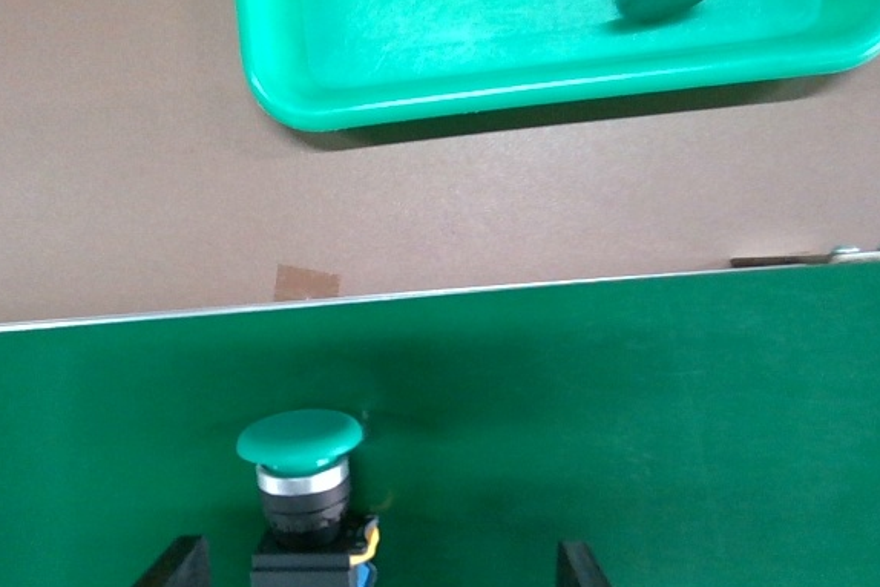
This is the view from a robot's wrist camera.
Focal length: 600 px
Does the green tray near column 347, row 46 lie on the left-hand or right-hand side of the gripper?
Left

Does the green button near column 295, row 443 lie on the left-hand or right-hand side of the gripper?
Left

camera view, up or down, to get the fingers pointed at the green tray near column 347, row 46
Up

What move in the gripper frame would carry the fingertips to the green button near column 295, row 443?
Left: 29 mm, then up: 26 mm, then forward: 20 mm

